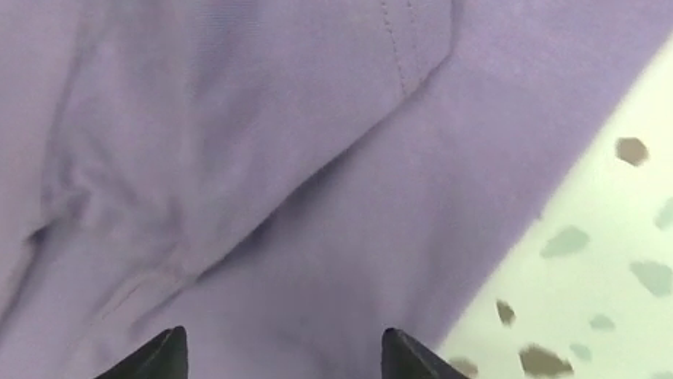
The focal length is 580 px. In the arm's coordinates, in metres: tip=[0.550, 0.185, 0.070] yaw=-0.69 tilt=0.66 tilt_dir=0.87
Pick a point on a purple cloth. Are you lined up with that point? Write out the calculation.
Purple cloth: at (136, 83)
Where the gripper would land if it went straight down: (283, 300)
Offset right in the picture: about -0.044 m
Offset up in the picture: about 0.069 m
Picture right, in the arm's axes = (cos(yaw), sin(yaw)) = (cos(-0.69), sin(-0.69)) = (0.771, -0.637)
Picture up, in the arm's axes = (-sin(yaw), cos(yaw)) = (0.637, 0.771)
Move = offset right * picture right + offset up * picture up = -0.044 * (0.771, -0.637) + 0.069 * (0.637, 0.771) = (0.010, 0.081) m
Target = tip + move = (0.550, 0.185) + (0.010, 0.081) = (0.560, 0.266) m
Distance to move = sqrt(0.010^2 + 0.081^2) = 0.082 m
Lined up (within 0.02 m)? 0.082 >= 0.02, so no
